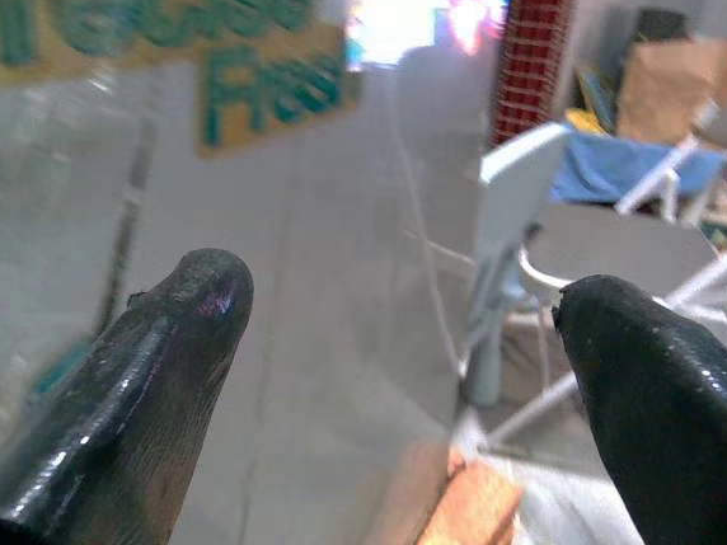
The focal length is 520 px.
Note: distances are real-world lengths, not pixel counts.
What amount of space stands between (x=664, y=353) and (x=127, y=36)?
172 mm

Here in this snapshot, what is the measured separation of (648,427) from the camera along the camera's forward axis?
73 mm

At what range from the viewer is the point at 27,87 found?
5.65 inches

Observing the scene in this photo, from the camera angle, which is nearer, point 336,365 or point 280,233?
point 280,233

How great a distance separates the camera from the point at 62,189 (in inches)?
6.29

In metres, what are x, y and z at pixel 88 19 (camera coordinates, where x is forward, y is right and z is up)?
(0.151, -0.083, 0.076)

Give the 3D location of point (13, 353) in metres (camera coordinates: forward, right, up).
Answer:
(0.163, -0.113, -0.026)

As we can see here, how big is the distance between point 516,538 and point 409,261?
671 millimetres

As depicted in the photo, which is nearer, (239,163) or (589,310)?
(589,310)

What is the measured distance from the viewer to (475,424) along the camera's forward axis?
103.3 cm

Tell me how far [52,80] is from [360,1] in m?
0.16

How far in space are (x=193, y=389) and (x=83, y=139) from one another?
0.403ft

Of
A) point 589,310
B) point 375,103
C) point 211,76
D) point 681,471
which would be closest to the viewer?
point 681,471

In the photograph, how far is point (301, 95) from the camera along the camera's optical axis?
0.24 m

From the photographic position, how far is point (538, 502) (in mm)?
906

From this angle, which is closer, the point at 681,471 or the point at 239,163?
the point at 681,471

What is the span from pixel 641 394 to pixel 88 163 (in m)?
0.17

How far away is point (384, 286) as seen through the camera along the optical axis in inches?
15.02

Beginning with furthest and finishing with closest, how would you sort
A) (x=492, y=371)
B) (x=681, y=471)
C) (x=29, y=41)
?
(x=492, y=371)
(x=29, y=41)
(x=681, y=471)

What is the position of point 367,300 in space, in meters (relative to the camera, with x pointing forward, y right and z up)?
(0.362, 0.003, -0.020)

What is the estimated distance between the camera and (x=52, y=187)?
15.7 cm

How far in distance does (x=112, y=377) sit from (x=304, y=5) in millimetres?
207

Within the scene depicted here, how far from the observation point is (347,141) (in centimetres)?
28.2
